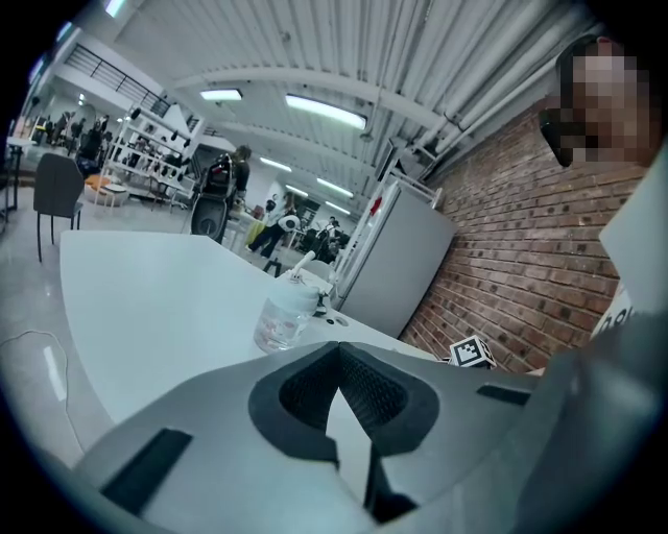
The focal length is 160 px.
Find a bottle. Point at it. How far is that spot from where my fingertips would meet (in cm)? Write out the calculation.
Where the fingertips would meet: at (347, 336), depth ≈ 11.0 cm
Bottle: at (290, 305), depth ≈ 24.4 cm
Ahead = object depth - fingertip depth = 24.4 - 11.0 = 13.4 cm
Right of the fingertips ≈ -8.2 cm
Down from the fingertips ≈ 1.2 cm
Distance = √(ahead² + right² + down²) = √(13.4² + (-8.2)² + 1.2²) = 15.8 cm
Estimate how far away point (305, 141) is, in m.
3.18
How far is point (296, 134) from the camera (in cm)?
300.7
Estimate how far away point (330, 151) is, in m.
3.22
